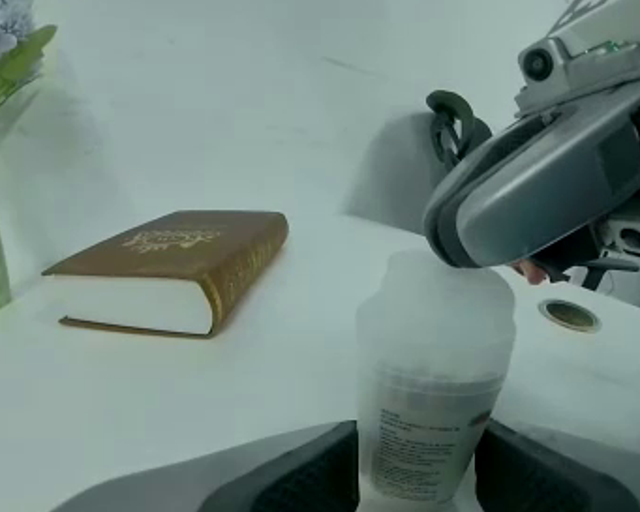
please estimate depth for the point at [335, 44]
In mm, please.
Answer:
About 531 millimeters.
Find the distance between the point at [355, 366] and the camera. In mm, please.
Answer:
About 173 millimeters.
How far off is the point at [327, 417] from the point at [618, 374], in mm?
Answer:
About 215 millimeters.
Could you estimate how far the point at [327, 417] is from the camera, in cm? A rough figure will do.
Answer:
About 14 centimeters.
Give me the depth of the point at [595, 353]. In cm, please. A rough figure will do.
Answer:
About 15 centimeters.
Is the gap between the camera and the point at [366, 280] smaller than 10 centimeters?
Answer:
Nope.
